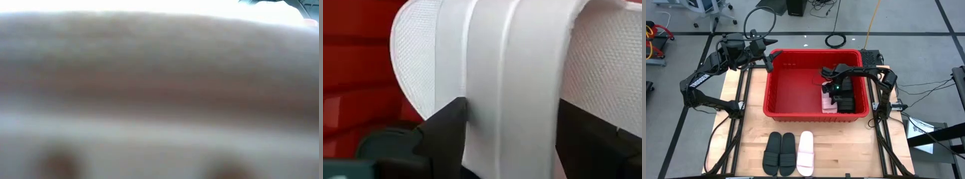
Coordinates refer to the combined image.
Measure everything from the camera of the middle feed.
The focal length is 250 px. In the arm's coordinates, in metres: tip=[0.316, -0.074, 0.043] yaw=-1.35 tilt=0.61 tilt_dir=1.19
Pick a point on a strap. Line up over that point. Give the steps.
Strap: pixel (490, 116)
Going straight down, the gripper lands at: (507, 108)
Offset right in the image ~ -0.006 m
Offset up in the image ~ -0.004 m
Image right, in the arm's axes = (cos(yaw), sin(yaw)) = (cos(-1.35), sin(-1.35)) = (0.219, -0.976)
Image up, in the arm's axes = (-sin(yaw), cos(yaw)) = (0.976, 0.219)
Move = offset right * image right + offset up * image up = -0.006 * (0.219, -0.976) + (-0.004) * (0.976, 0.219) = (-0.005, 0.005) m
Goal = tip + move = (0.316, -0.074) + (-0.005, 0.005) = (0.311, -0.069) m
Length of the move = sqrt((-0.005)**2 + 0.005**2) = 0.007 m
Lined up before moving (within 0.02 m)? 0.007 < 0.02, so yes
